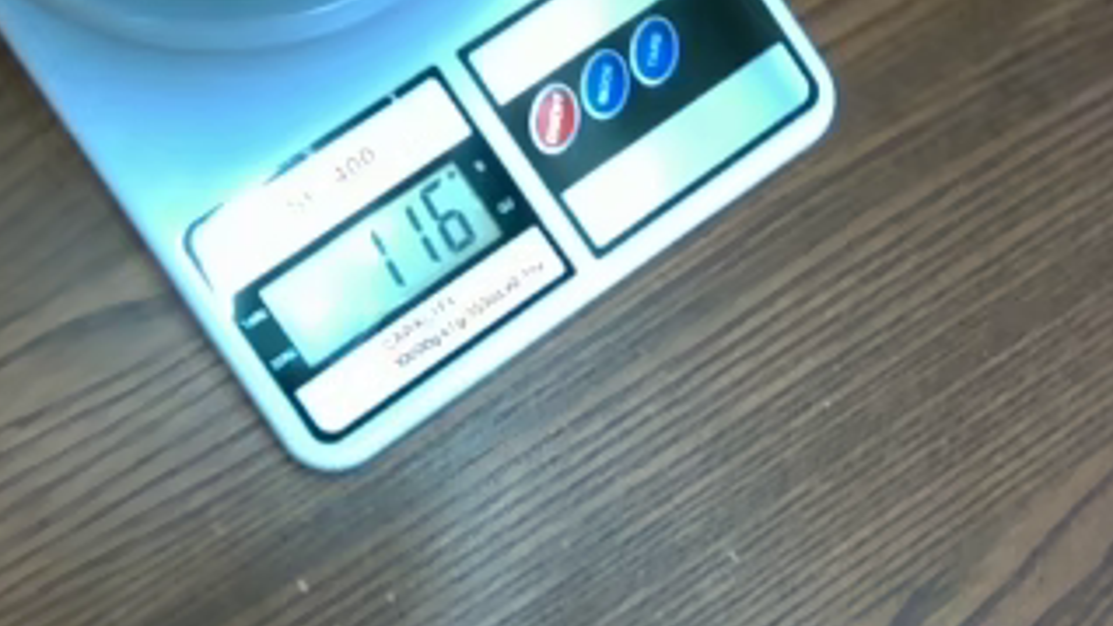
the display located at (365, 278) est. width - 2.0 cm
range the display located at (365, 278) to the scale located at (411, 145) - 3.1 cm
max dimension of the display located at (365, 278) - 5.1 cm
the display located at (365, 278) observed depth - 24.6 cm
